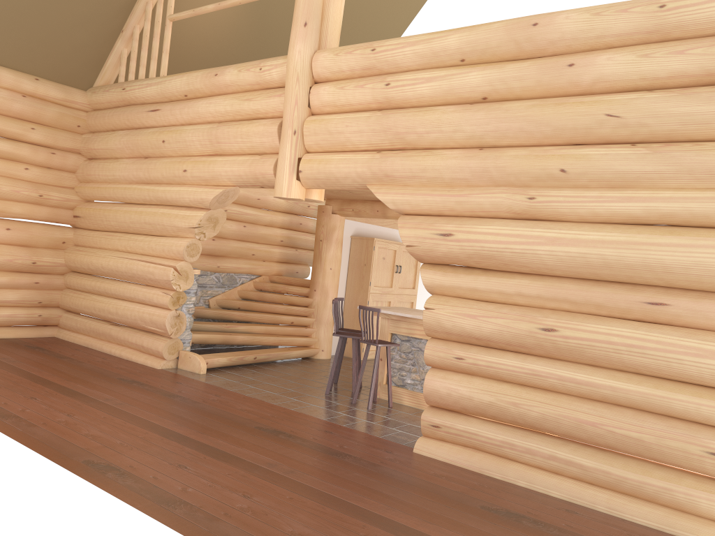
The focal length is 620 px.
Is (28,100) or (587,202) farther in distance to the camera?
(28,100)

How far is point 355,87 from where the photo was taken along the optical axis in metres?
7.33

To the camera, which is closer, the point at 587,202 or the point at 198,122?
the point at 587,202

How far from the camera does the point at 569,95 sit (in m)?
5.93

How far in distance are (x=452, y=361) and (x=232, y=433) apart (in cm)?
237

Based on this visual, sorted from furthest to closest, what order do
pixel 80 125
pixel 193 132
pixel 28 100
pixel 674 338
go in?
1. pixel 80 125
2. pixel 28 100
3. pixel 193 132
4. pixel 674 338

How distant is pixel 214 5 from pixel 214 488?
284 inches

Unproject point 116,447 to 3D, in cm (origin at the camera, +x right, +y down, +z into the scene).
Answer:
(-216, 160, 554)

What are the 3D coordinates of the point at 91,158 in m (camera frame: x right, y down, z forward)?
(-4.70, -1.95, 10.95)

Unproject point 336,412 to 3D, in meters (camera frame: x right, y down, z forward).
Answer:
(-0.26, 1.80, 7.68)

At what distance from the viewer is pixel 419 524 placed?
15.0ft

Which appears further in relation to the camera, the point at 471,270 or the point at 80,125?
the point at 80,125

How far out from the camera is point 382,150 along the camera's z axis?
23.5 ft

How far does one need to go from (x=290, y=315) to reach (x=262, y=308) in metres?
0.57

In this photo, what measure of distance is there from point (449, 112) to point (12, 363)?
670 cm

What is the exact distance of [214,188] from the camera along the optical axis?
28.8ft

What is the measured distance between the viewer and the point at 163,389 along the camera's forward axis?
7.94m

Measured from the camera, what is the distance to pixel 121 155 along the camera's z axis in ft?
33.9

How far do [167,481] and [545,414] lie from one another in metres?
3.31

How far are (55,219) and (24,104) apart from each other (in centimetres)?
197

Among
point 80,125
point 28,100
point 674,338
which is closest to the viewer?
point 674,338

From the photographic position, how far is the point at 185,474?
5051mm

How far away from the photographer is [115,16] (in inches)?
407
